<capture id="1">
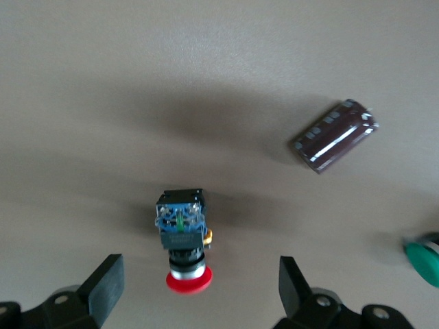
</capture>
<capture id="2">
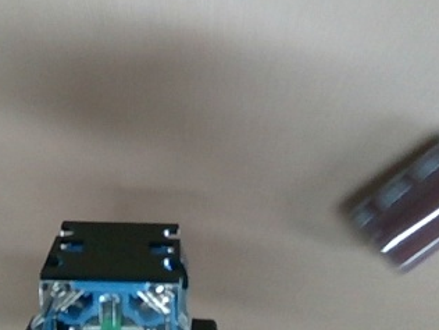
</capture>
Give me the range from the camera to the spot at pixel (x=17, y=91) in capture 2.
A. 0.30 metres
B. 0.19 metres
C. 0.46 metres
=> B. 0.19 metres
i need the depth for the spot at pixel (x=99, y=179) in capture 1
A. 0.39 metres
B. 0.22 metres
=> B. 0.22 metres
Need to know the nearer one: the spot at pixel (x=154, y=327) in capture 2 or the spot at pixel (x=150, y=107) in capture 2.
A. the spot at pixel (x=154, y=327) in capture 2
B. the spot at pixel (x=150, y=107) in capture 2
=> A. the spot at pixel (x=154, y=327) in capture 2
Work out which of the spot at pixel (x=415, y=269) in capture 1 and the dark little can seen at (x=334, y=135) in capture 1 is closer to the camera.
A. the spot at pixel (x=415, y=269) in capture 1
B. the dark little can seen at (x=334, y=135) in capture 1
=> B. the dark little can seen at (x=334, y=135) in capture 1
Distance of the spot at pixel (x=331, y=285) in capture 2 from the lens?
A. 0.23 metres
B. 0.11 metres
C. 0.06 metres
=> A. 0.23 metres
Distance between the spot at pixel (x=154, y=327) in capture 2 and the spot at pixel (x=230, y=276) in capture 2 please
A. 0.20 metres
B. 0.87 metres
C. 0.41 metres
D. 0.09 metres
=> D. 0.09 metres
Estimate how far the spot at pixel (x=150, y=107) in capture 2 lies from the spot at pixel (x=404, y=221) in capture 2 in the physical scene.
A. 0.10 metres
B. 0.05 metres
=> A. 0.10 metres
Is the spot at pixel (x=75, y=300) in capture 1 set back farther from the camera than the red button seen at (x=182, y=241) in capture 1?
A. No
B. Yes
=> A. No
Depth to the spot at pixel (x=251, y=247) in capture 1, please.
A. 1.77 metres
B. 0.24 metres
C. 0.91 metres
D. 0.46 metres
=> B. 0.24 metres
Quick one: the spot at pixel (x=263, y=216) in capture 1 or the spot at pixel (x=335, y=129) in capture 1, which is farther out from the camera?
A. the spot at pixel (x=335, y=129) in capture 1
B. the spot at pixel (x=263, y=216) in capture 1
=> B. the spot at pixel (x=263, y=216) in capture 1
